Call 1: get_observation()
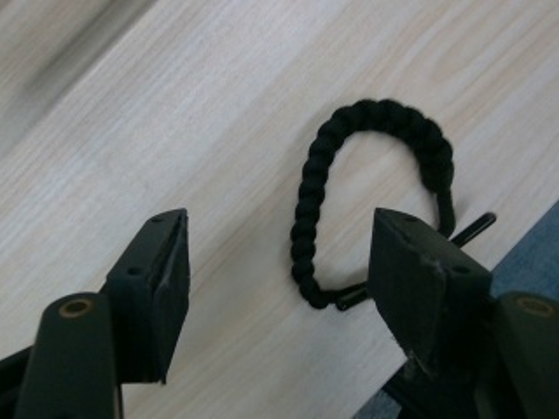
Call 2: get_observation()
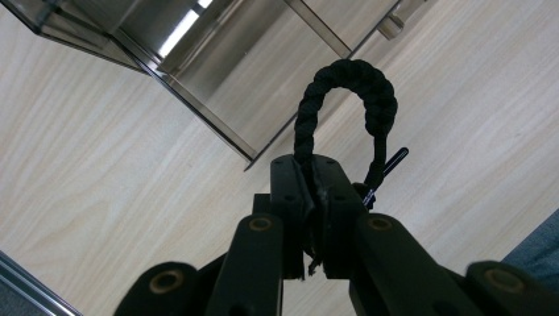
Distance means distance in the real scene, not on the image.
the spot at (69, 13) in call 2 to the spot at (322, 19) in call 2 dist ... 13.9 centimetres.
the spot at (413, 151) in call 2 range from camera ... 19.3 centimetres.
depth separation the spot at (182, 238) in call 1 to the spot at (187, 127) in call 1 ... 4.8 centimetres.
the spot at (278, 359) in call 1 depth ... 14.0 centimetres.
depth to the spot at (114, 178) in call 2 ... 20.1 centimetres.
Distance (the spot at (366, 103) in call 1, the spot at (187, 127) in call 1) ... 6.5 centimetres.
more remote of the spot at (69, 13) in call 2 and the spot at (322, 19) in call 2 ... The spot at (322, 19) in call 2.
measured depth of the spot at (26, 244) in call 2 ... 20.9 centimetres.
